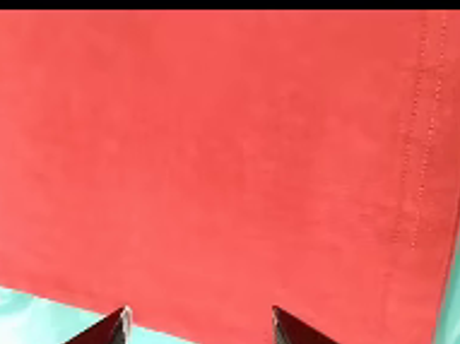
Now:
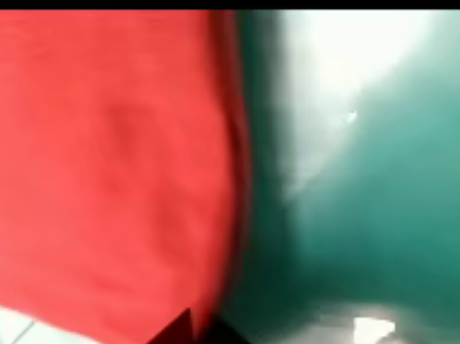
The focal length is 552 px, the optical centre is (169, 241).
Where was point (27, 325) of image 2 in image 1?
[173, 341]
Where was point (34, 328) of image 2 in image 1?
[180, 343]
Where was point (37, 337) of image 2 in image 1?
out of view
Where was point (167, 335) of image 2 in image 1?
on the gripper
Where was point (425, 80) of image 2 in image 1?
out of view
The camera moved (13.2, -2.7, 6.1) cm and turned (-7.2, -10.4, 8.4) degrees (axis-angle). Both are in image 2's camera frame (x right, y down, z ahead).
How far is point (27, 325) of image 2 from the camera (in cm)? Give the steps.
Same point in image 1: (173, 341)
Lens distortion: small
With the camera's turn undone = (173, 341) rotated by (7.2, 10.4, -8.4) degrees = (283, 263)
Parallax in x = 283 − 27 = 256 px
Pixels from centre = 283 − 169 = 114 px
Depth = (focal length × move right − pixels from centre × move ahead) ÷ parallax = (552 × 13.2 − 114 × 6.1) ÷ 256 = (7286.4 − 695.4) ÷ 256 = 6591 ÷ 256 = 25.7 cm
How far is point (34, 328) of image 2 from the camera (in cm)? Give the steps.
Same point in image 1: (180, 343)
Lens distortion: small
With the camera's turn undone = (180, 343) rotated by (7.2, 10.4, -8.4) degrees = (291, 264)
Parallax in x = 291 − 34 = 257 px
Pixels from centre = 291 − 169 = 122 px
Depth = (focal length × move right − pixels from centre × move ahead) ÷ parallax = (552 × 13.2 − 122 × 6.1) ÷ 257 = (7286.4 − 744.2) ÷ 257 = 6542.2 ÷ 257 = 25.5 cm
